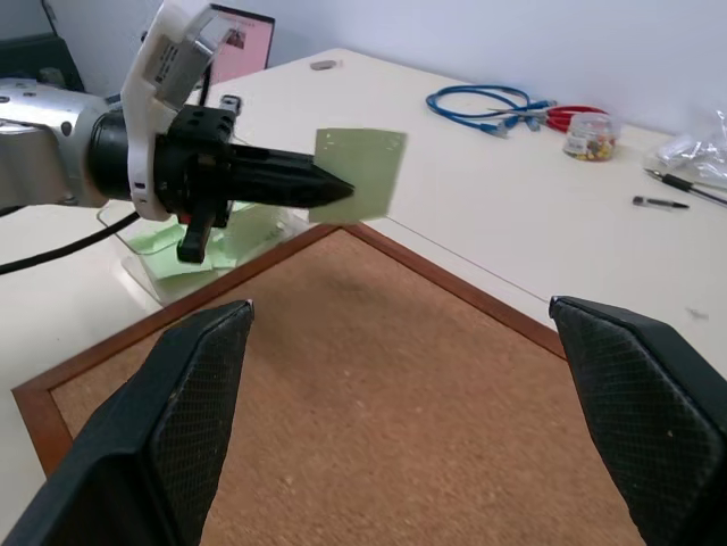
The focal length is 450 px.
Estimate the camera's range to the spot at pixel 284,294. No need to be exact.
Looks like 0.35 m.
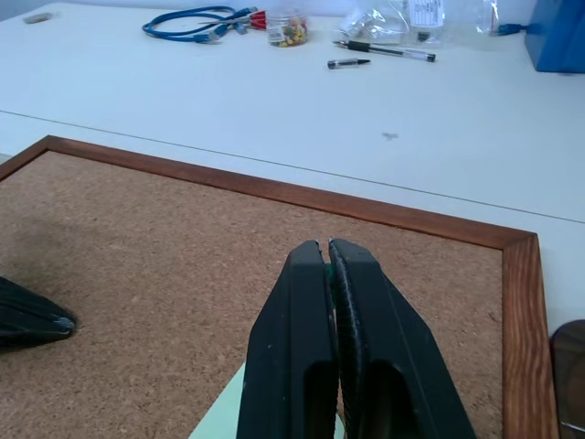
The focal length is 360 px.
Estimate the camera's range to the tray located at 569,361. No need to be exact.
Looks like 0.15 m.
